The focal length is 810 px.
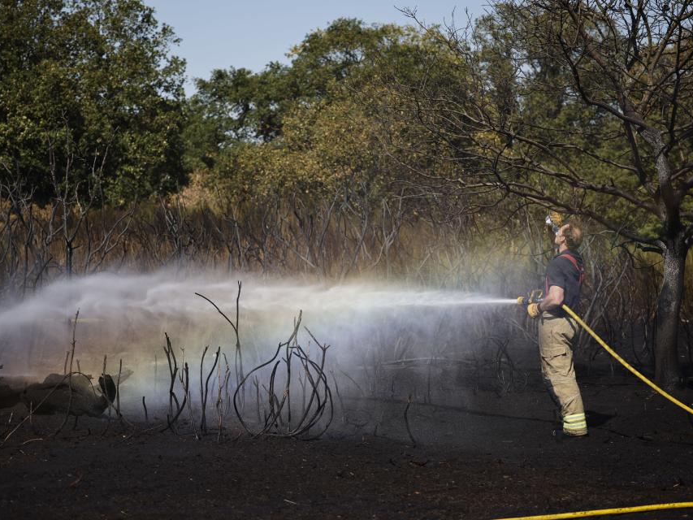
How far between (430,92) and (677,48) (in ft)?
8.16

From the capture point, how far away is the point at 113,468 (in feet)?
16.5

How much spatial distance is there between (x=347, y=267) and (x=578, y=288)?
3310 mm

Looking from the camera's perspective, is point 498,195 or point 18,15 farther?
point 18,15

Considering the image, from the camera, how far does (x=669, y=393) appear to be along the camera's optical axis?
775 cm

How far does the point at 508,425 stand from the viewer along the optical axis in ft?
23.3

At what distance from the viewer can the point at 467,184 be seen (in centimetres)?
774

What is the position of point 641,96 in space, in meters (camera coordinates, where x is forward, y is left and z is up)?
(9.67, -3.50, 1.94)

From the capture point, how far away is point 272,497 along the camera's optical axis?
14.9 feet

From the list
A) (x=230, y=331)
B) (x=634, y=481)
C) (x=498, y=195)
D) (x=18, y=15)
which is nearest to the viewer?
(x=634, y=481)

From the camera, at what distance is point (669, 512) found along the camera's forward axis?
4.47m

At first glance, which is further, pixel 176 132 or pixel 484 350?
pixel 176 132

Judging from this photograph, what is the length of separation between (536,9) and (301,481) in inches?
191

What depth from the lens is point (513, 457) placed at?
19.3 ft

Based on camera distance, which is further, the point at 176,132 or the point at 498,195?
the point at 176,132

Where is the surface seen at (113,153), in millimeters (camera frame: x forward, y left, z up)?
(26457, 7650, 3478)

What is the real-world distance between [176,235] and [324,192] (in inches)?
550

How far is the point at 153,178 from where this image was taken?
2939cm

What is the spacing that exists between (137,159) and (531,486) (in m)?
24.0

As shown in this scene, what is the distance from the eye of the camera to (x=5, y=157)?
24.2m

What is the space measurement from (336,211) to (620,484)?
724 cm

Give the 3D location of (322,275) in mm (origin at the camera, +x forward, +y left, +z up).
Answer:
(9466, 285, -185)

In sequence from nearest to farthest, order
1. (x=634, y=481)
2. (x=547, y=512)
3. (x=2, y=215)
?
(x=547, y=512), (x=634, y=481), (x=2, y=215)
